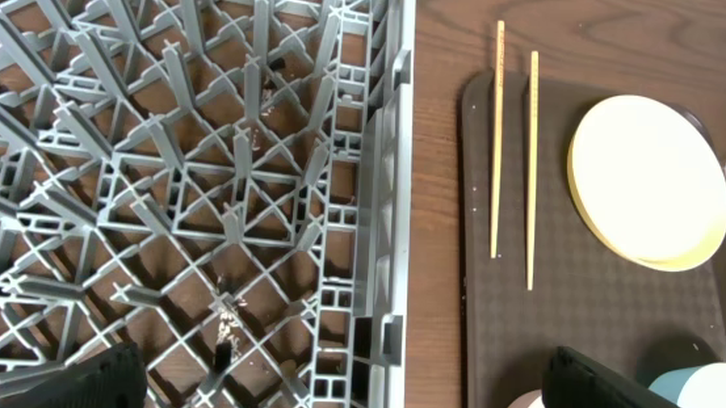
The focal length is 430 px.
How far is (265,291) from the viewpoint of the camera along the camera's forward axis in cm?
33.0

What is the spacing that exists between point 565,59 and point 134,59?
0.436m

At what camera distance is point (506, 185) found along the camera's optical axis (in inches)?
16.32

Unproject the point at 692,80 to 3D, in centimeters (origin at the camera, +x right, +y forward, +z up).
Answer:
(39.1, 52.2, 14.6)

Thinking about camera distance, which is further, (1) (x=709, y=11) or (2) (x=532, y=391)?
(1) (x=709, y=11)

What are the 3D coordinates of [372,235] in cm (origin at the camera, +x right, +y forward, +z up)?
(0.6, 31.4, -2.3)

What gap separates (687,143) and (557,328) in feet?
0.846

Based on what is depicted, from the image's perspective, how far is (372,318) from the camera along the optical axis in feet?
0.961

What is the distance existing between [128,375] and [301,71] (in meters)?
0.342

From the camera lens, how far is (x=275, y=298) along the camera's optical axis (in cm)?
33.1

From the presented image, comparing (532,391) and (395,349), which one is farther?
(532,391)

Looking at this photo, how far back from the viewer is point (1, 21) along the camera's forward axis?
257mm

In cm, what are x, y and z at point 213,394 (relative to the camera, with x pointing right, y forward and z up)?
(-10.6, 29.4, -13.5)

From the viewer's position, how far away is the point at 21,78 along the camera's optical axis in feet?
1.075

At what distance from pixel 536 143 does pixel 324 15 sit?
0.238m

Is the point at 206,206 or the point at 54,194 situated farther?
the point at 206,206

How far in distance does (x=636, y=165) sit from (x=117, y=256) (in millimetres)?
494

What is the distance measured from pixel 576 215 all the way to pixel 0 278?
1.582ft

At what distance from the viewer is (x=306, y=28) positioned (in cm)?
38.5

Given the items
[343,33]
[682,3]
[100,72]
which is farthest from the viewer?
[682,3]

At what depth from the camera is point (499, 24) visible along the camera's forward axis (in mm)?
469

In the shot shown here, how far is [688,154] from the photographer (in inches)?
18.33

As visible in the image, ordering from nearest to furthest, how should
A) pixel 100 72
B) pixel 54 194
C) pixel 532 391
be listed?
pixel 54 194
pixel 100 72
pixel 532 391
